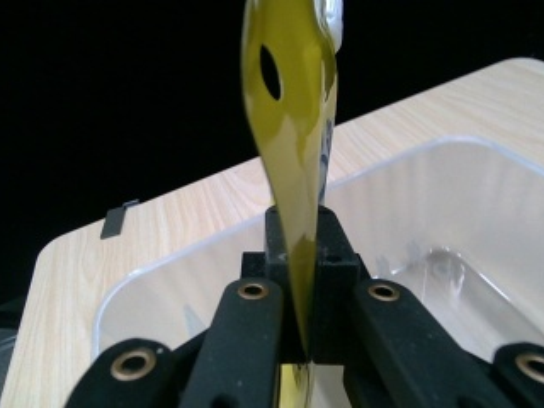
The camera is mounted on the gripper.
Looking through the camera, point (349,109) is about 989mm away.
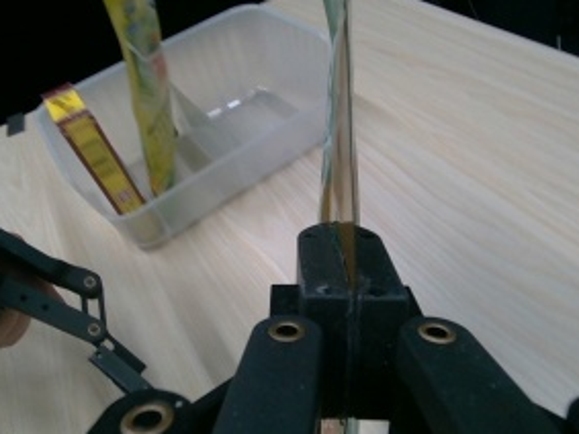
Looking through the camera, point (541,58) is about 451mm away.
